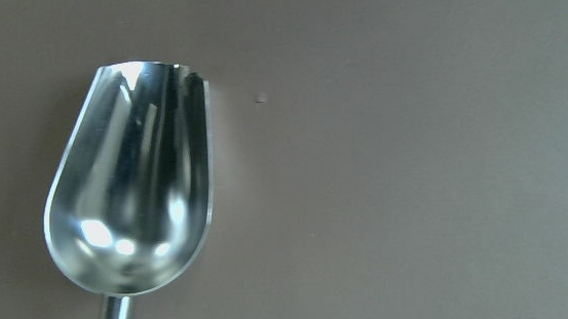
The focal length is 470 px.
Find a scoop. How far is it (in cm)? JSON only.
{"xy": [127, 211], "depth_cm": 30.5}
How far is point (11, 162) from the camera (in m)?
0.321
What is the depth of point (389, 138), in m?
0.307
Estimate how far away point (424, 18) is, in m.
0.303
